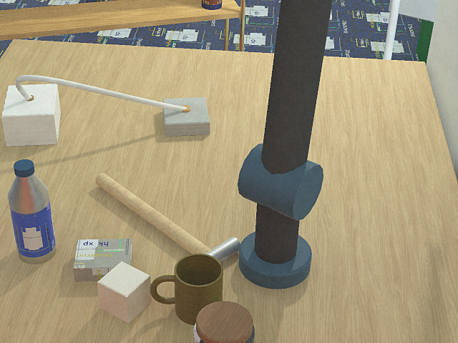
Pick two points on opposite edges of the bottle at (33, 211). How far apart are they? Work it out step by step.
True size ≈ 6.0 cm
Opposite edges: (11, 214), (50, 209)
Size in pixels = √((50 - 11)² + (214 - 209)²) = 39 px
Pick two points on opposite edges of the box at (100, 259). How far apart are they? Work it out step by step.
True size ≈ 9.0 cm
Opposite edges: (74, 260), (131, 259)
Size in pixels = √((131 - 74)² + (260 - 259)²) = 57 px
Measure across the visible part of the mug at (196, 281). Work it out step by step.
True size ≈ 9.6 cm
Opposite edges: (172, 303), (220, 262)
Size in pixels = √((220 - 172)² + (303 - 262)²) = 63 px
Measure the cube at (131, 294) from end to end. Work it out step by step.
True size ≈ 8.5 cm
Opposite edges: (100, 278), (148, 304)
Size in pixels = √((148 - 100)² + (304 - 278)²) = 55 px
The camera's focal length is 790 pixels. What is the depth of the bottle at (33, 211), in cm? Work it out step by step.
Distance = focal length · true size / size in pixels = 790 · 6.0 / 39 = 121.5 cm
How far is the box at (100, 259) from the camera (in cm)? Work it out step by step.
Distance = focal length · true size / size in pixels = 790 · 9.0 / 57 = 124.7 cm
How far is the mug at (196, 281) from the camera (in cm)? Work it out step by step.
Distance = focal length · true size / size in pixels = 790 · 9.6 / 63 = 120.4 cm
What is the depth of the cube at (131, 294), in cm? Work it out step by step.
Distance = focal length · true size / size in pixels = 790 · 8.5 / 55 = 122.1 cm
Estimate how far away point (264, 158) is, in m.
1.148
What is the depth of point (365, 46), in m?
3.906
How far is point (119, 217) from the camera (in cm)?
137.7
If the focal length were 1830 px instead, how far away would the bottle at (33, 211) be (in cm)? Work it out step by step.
Distance = focal length · true size / size in pixels = 1830 · 6.0 / 39 = 281.5 cm
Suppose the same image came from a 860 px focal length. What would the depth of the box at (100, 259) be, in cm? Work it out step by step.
Distance = focal length · true size / size in pixels = 860 · 9.0 / 57 = 135.8 cm
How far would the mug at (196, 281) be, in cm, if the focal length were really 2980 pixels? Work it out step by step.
Distance = focal length · true size / size in pixels = 2980 · 9.6 / 63 = 454.1 cm
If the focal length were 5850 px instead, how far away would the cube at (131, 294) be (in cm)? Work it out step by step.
Distance = focal length · true size / size in pixels = 5850 · 8.5 / 55 = 904.1 cm
